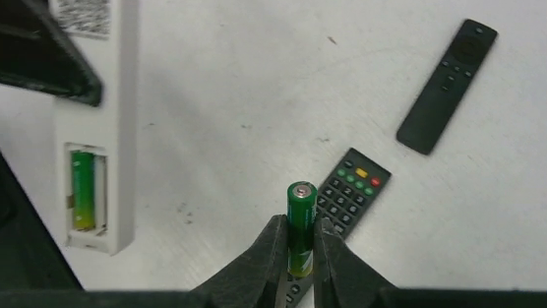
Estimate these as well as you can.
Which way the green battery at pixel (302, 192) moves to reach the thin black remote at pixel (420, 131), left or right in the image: right.
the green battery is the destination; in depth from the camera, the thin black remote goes closer
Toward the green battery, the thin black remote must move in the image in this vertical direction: down.
